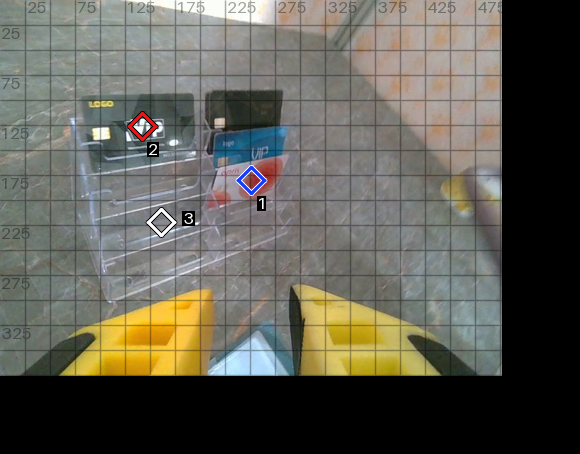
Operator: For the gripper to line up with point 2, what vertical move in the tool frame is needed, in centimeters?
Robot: up 1.3 cm
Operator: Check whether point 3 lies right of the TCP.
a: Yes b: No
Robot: b
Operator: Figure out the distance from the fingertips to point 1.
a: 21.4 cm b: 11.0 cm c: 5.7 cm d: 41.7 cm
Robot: a
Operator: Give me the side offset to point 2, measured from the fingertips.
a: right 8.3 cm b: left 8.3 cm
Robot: b
